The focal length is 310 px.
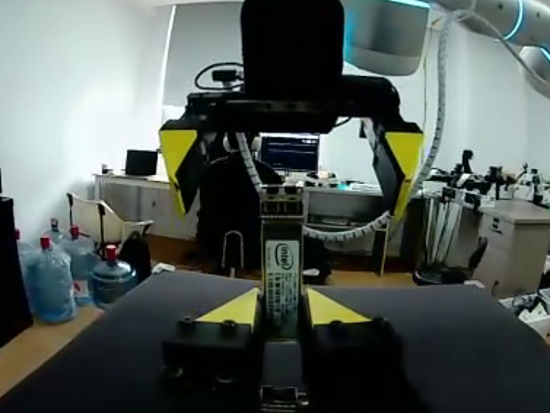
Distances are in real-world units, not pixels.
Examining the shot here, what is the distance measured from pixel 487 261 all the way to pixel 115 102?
3.35 metres

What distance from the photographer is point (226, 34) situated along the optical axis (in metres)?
2.75

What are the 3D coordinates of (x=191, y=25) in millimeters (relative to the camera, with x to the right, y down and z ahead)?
(-905, -1902, 2772)

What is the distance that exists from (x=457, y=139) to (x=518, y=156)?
78.8 cm

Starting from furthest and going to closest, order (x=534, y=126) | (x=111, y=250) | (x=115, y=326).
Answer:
1. (x=534, y=126)
2. (x=111, y=250)
3. (x=115, y=326)

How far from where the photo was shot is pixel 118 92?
2.58m

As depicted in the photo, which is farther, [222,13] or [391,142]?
[222,13]

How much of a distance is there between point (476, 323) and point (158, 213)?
3.15 metres

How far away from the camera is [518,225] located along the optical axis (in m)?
1.39

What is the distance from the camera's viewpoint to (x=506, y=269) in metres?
1.43

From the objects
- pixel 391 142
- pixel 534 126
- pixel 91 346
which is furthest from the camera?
pixel 534 126

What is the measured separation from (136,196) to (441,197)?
3.00m

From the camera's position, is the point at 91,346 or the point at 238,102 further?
the point at 91,346

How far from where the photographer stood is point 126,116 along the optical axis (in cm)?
278.7

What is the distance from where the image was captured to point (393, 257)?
2.84m

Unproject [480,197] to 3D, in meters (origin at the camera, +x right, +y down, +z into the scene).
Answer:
(1.371, -0.026, 1.721)

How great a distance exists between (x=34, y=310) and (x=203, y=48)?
2781mm

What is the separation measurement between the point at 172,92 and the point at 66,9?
58.46 inches

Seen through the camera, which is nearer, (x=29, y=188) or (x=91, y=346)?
(x=91, y=346)

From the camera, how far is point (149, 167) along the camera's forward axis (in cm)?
255.8

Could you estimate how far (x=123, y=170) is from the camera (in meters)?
2.69

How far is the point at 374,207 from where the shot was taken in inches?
106.28

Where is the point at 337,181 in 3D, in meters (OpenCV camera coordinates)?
(0.549, -0.213, 2.646)
